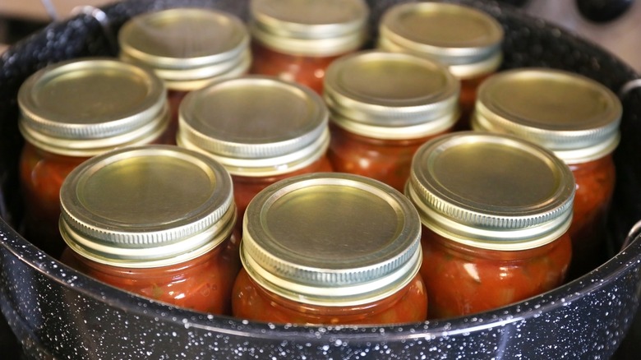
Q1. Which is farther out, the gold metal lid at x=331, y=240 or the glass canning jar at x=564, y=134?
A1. glass canning jar

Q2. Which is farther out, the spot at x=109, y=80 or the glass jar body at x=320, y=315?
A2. spot at x=109, y=80

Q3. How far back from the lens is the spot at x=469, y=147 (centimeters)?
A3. 50.7

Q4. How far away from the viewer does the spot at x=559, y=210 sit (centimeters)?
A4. 46.1

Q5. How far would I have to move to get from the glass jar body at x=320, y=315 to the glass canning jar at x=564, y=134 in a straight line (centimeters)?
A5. 16.3

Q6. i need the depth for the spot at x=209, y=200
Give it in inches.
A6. 18.1

